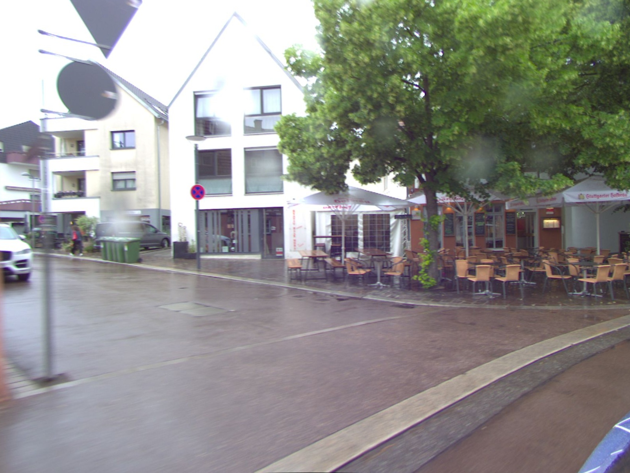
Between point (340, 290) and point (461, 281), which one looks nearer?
point (340, 290)

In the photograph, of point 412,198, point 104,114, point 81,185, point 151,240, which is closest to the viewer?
point 104,114

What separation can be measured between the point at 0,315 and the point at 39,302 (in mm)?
1334

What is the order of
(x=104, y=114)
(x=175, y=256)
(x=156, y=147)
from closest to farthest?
(x=104, y=114) < (x=175, y=256) < (x=156, y=147)

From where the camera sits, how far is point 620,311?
699cm

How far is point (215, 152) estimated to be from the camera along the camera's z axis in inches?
847

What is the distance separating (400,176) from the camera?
9.20 meters

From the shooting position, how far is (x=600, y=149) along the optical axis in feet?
27.6

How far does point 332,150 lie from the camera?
1066 centimetres

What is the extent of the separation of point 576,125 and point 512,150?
134 cm

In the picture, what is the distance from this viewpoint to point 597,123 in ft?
27.6

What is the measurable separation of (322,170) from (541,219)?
1129cm

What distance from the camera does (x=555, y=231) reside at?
16824 millimetres

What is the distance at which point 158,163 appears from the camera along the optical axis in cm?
2746

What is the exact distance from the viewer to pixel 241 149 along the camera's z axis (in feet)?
61.0

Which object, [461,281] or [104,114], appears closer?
[104,114]

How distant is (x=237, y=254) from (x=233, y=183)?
329cm

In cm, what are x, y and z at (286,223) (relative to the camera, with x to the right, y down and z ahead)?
(-136, -57, 1839)

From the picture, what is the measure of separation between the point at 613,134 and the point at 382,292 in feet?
19.2

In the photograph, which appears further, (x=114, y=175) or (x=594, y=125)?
(x=114, y=175)

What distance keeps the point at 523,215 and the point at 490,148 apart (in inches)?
489

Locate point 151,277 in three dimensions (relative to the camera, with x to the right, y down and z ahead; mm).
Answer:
(-5155, 1229, 12263)

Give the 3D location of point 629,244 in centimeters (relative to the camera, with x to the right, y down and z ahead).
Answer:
(1075, 27, 1342)
